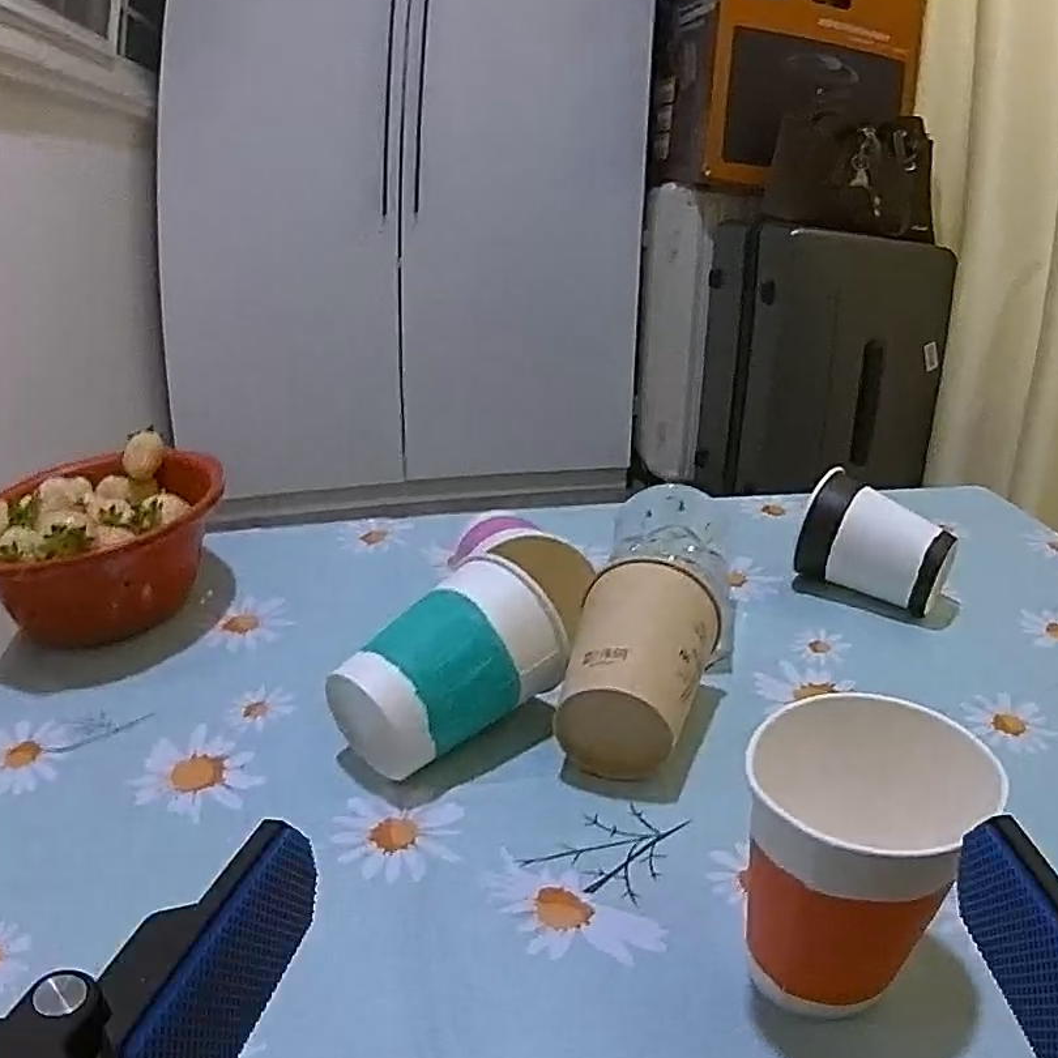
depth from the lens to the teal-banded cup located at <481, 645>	33.2 centimetres.
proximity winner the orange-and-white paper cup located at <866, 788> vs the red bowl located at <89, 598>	The orange-and-white paper cup.
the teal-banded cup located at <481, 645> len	10.8 centimetres.
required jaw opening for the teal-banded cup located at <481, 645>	6.0 centimetres.
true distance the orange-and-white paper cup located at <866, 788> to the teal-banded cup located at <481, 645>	16.8 centimetres.
